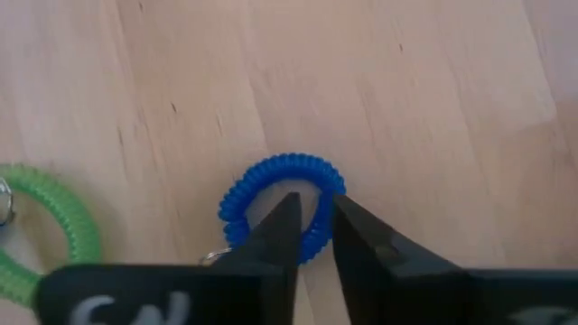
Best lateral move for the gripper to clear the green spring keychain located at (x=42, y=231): right.
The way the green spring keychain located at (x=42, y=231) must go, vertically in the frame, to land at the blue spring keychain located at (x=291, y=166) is up.
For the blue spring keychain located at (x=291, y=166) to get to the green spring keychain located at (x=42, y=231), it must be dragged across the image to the left.
